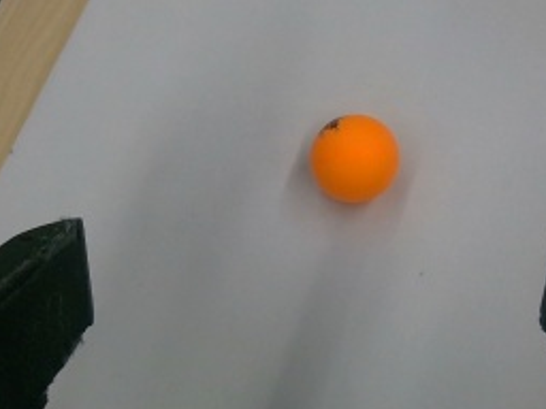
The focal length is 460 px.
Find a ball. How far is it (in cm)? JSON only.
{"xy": [357, 158], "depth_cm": 19.8}
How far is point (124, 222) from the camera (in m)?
0.253
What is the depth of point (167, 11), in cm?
28.8
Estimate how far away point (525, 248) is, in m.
0.209
